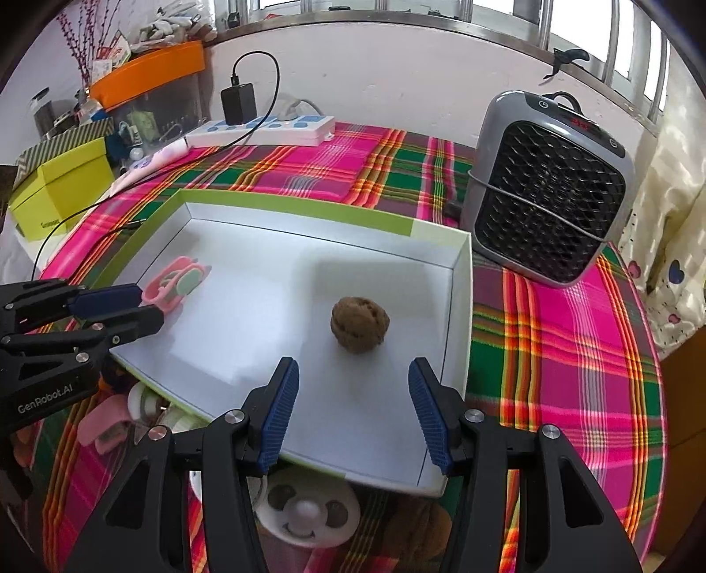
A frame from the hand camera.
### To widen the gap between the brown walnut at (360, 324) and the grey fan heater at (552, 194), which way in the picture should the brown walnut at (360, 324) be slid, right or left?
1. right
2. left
2. left

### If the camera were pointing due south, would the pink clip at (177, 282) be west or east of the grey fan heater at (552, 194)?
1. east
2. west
1. east

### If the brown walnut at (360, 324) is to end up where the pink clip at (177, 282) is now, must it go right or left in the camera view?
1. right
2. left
2. left

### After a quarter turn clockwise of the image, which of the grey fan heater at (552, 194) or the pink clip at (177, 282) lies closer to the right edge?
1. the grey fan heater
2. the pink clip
1. the grey fan heater

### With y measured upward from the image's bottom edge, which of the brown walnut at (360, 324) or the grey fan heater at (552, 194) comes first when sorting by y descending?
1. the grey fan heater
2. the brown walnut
1. the grey fan heater

